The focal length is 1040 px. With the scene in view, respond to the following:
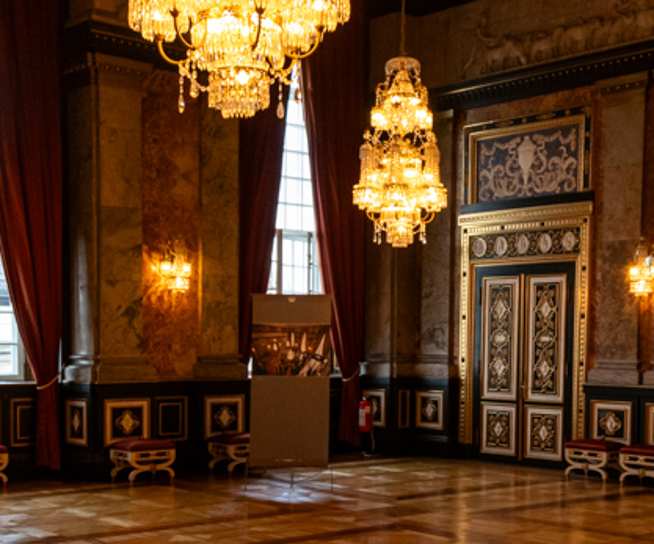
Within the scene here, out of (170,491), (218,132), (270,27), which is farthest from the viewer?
(218,132)

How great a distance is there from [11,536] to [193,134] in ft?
17.2

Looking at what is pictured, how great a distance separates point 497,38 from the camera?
12.7 metres

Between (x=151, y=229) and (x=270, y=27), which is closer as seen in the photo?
(x=270, y=27)

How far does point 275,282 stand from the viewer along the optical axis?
1304 centimetres

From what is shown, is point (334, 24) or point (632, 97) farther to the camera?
point (632, 97)

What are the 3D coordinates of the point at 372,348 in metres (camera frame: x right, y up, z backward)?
(0.60, -1.00, -13.71)

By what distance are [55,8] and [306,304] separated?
4119 millimetres

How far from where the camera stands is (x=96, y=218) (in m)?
10.6

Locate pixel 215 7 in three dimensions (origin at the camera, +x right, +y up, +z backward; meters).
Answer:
(-0.62, 1.48, -5.74)

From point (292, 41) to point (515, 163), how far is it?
277 inches

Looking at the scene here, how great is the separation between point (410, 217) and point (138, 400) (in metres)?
3.95

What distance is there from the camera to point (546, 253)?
1219cm

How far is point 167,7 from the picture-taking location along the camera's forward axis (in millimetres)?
5740

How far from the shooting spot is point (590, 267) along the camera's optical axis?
11.7 meters

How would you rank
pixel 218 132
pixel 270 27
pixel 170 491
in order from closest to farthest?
1. pixel 270 27
2. pixel 170 491
3. pixel 218 132

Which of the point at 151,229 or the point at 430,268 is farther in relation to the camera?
the point at 430,268

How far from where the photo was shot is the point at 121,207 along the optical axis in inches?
423

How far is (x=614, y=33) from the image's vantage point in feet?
37.6

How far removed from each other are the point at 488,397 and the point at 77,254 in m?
5.25

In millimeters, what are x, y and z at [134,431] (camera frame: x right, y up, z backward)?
(-1977, -1632, -10768)

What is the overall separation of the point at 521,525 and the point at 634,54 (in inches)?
219

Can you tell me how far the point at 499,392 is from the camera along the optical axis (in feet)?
41.5
